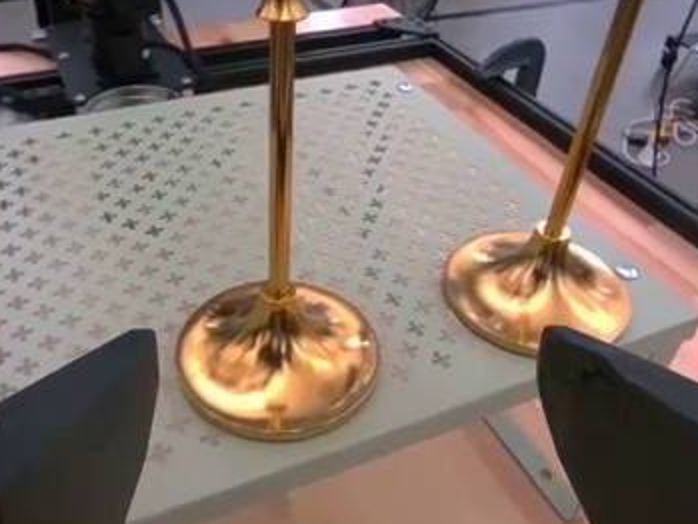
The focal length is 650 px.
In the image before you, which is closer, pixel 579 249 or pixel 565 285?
pixel 565 285

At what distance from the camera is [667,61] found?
292.6 centimetres

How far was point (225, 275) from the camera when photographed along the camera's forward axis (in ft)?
0.820

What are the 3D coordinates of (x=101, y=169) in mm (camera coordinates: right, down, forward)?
(-118, -44, 297)

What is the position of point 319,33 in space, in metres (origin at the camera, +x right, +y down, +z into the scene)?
(-0.039, -0.286, 0.799)

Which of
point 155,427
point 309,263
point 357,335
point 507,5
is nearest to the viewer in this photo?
point 155,427

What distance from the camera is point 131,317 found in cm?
22.8

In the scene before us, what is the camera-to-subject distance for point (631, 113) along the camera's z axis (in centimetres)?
260.9

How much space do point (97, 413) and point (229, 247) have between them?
188 millimetres

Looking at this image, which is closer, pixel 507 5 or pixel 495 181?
pixel 495 181

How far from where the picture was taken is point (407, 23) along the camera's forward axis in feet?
2.713

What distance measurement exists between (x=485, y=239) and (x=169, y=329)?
12.9 cm

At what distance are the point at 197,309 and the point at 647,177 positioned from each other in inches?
19.57

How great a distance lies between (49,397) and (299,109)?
303 millimetres

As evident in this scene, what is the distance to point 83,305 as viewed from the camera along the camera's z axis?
230 mm

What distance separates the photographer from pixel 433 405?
0.689 ft

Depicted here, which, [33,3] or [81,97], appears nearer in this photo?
[81,97]

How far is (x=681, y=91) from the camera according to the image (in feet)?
9.127

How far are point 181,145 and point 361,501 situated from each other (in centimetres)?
20.8

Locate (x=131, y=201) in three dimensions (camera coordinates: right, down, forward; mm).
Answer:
(-98, -27, 282)

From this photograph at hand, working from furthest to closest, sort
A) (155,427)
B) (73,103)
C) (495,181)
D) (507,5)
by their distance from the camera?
1. (507,5)
2. (73,103)
3. (495,181)
4. (155,427)

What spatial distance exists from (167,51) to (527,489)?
55.0 cm

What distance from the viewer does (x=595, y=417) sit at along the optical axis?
0.092m
